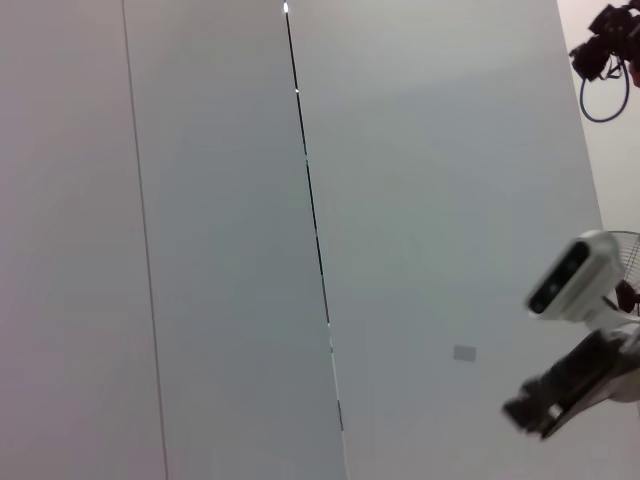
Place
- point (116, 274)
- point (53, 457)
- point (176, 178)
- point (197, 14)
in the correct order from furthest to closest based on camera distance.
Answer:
point (197, 14)
point (176, 178)
point (116, 274)
point (53, 457)

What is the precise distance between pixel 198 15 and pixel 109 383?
47.0 cm

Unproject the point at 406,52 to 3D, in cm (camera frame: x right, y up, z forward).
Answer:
(14.0, 28.7, 92.2)

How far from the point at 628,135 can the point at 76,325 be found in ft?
6.41

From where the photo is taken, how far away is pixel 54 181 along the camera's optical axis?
1.663 ft

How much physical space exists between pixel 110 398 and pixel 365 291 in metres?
0.48

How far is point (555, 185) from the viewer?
82.6 centimetres

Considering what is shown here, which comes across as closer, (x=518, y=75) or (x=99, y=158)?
(x=99, y=158)

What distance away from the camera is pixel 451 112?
34.96 inches

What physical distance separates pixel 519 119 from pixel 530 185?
9.4 cm

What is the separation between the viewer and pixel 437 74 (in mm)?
900

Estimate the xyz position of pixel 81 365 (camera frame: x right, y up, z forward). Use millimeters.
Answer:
(-187, -99, 496)

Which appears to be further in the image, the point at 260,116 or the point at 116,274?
the point at 260,116

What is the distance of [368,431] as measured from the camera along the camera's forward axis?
0.90 metres

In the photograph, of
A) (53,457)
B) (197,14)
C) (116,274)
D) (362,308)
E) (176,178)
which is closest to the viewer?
(53,457)

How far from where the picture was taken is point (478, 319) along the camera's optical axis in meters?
0.85

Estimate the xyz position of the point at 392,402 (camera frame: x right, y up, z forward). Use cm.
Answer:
(11.5, -23.3, 89.1)

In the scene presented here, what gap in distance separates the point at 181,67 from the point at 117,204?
21.8 cm

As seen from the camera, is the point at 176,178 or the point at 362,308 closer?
the point at 176,178

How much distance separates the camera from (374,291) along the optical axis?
914 millimetres

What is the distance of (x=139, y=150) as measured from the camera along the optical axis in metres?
0.61

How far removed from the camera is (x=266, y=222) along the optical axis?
0.82 m

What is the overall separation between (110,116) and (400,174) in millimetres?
462
